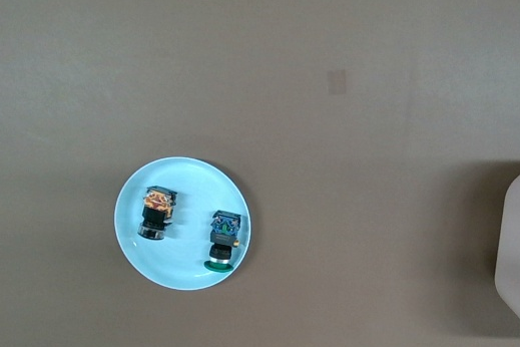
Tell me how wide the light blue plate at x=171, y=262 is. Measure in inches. 7.3 inches.
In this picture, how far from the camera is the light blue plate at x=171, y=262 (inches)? 21.7 inches.
